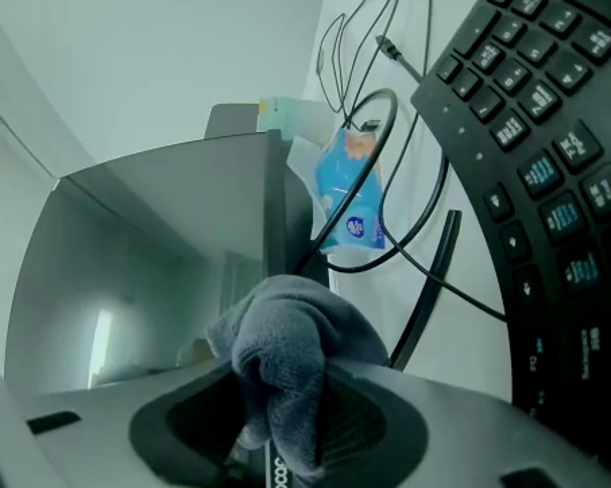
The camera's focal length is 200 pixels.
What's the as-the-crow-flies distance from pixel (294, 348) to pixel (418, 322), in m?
Just about 0.11 metres.

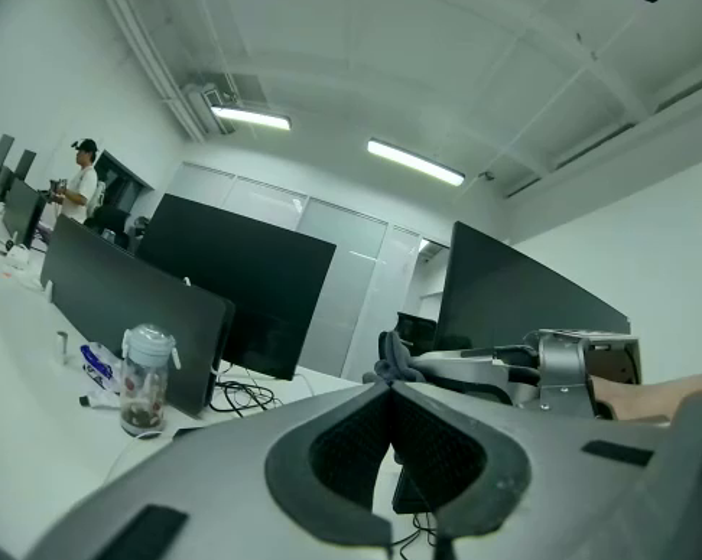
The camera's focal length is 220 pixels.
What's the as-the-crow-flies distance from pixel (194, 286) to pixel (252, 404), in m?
Just about 0.33 metres.

